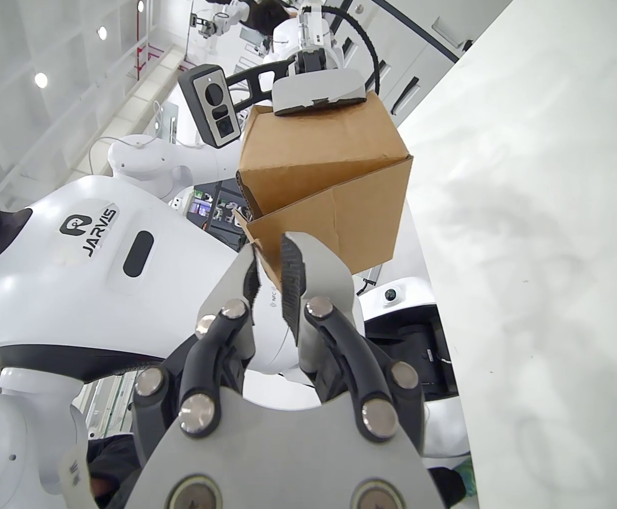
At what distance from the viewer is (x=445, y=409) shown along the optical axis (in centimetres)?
70.0

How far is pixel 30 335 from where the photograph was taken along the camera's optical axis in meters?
0.23

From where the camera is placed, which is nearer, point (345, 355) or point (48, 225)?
point (345, 355)

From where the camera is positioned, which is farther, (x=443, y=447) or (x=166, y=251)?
(x=443, y=447)

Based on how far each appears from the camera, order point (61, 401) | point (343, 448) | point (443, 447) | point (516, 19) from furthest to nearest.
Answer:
point (443, 447), point (516, 19), point (61, 401), point (343, 448)

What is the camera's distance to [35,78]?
357.6 centimetres

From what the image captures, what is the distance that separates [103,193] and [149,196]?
62 millimetres

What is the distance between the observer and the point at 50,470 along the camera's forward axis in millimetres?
229

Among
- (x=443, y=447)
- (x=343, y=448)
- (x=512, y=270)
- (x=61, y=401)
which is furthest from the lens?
(x=443, y=447)

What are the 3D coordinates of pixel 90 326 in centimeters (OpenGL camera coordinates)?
(-25.2, -8.3, -25.4)

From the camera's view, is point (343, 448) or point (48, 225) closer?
point (343, 448)

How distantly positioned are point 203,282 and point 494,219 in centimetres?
46.2

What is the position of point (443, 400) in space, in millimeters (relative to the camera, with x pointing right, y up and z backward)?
(387, -426, -707)

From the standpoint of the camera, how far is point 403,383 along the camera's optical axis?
0.07m

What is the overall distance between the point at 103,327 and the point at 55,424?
0.449 feet

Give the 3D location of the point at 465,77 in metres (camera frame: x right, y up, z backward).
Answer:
(0.322, 0.363, -0.489)

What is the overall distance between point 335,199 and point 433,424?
85.7 centimetres

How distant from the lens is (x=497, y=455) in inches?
11.59

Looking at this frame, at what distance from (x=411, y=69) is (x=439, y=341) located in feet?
3.08

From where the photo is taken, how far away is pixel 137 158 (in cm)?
44.0

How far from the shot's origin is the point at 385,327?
1.00m

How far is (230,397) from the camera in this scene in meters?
0.06

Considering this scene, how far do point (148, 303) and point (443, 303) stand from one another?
454 mm
